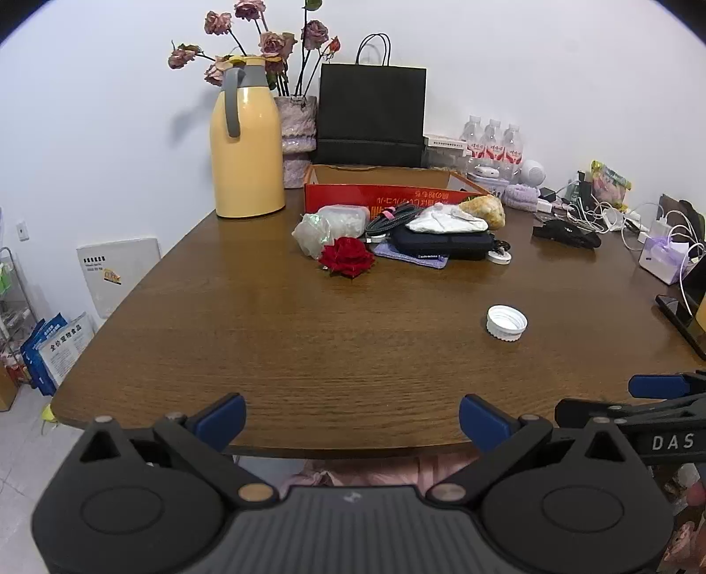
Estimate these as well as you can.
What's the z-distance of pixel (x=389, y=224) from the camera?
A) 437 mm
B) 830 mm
A)
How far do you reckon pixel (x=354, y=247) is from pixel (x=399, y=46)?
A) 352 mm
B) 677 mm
B)
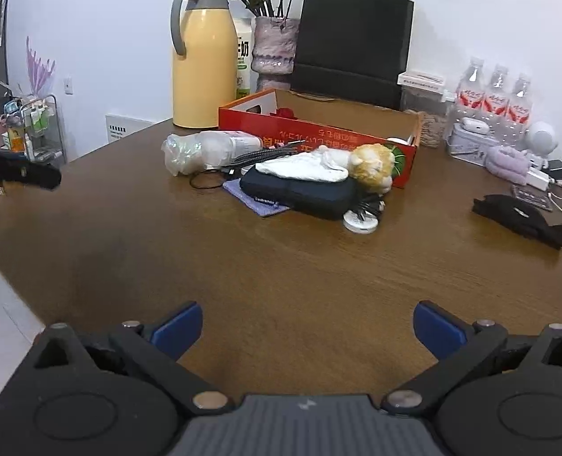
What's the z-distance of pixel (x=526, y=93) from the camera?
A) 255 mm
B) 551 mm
B)
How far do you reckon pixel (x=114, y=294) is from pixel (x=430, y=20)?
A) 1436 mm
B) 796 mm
B)
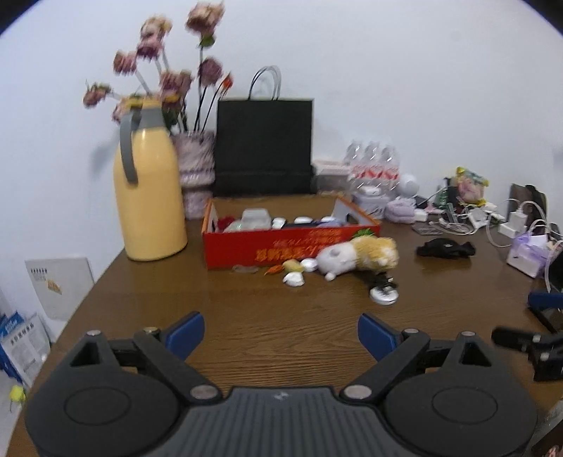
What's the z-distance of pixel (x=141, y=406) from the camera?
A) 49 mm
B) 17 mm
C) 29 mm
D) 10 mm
A)
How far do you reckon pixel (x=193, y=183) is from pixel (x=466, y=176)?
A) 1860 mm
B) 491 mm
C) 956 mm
C)
